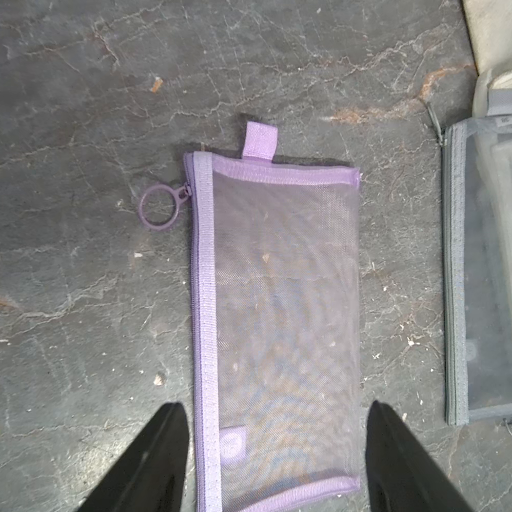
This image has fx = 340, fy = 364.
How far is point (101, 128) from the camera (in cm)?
18.6
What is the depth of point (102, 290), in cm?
18.9
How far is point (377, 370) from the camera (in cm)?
26.0
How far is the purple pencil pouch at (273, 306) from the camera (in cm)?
20.9
